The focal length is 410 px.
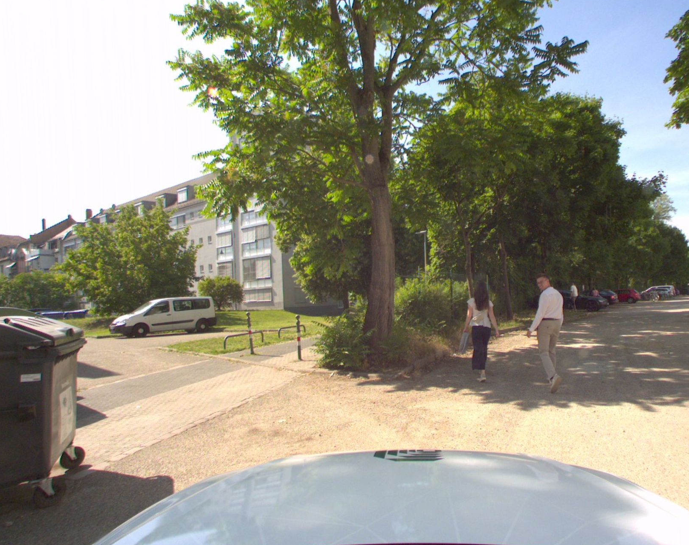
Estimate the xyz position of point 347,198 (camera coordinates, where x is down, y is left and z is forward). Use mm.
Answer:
(-1889, -159, 10983)

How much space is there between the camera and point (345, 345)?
8.13 m

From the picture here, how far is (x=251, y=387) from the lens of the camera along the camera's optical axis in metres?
7.26

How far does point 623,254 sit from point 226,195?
50.4 m

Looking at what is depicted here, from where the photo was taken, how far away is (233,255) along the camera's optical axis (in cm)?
4498

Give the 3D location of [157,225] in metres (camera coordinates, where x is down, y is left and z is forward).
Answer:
(-3.12, 12.43, 30.50)

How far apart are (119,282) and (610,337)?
30391 millimetres

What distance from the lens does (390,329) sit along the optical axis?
339 inches

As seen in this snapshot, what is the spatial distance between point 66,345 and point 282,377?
4.64 meters

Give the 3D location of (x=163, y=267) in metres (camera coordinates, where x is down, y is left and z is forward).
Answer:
(-0.27, 11.69, 29.50)

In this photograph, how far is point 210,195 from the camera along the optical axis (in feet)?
32.6

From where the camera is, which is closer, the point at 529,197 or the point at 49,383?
the point at 49,383

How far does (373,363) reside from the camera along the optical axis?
7919mm

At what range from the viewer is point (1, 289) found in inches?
2605

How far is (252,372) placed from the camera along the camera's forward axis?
8.65 meters

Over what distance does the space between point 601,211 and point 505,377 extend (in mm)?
15428

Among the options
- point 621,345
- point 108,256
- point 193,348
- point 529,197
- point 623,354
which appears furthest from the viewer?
point 108,256

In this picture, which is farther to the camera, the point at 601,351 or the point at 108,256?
the point at 108,256

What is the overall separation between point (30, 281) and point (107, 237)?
158 ft

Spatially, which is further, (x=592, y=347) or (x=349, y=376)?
(x=592, y=347)

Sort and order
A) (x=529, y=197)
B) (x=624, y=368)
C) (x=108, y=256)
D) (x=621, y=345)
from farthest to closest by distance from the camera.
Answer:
(x=108, y=256) > (x=529, y=197) > (x=621, y=345) > (x=624, y=368)

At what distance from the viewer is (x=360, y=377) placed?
24.4ft

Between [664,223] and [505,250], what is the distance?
6429 cm
